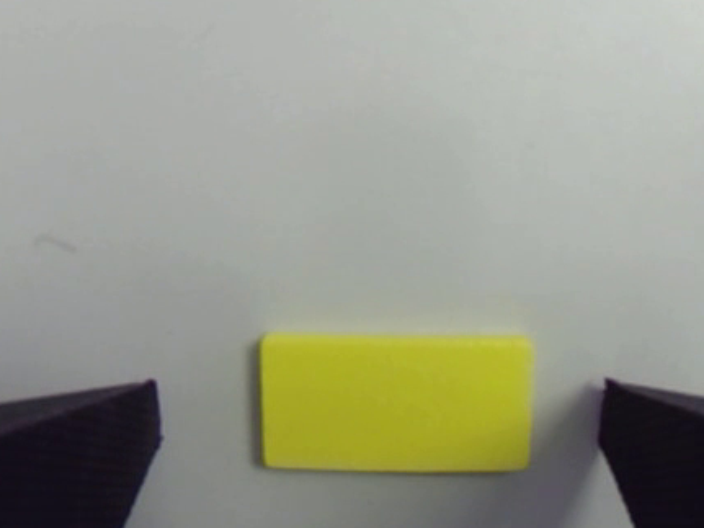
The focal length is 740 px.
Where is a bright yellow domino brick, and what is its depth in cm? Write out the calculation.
Pixel: (381, 404)
Edges: (262, 401), (530, 405)
Size in pixels = √((530 − 262)² + (405 − 401)²) = 268 px
True size ≈ 4.2 cm
Distance from the camera = focal length × true size / size in pixels = 740 × 4.2 / 268 = 11.6 cm
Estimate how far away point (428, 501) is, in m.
0.116
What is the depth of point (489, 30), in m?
0.113
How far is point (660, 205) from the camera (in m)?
0.113
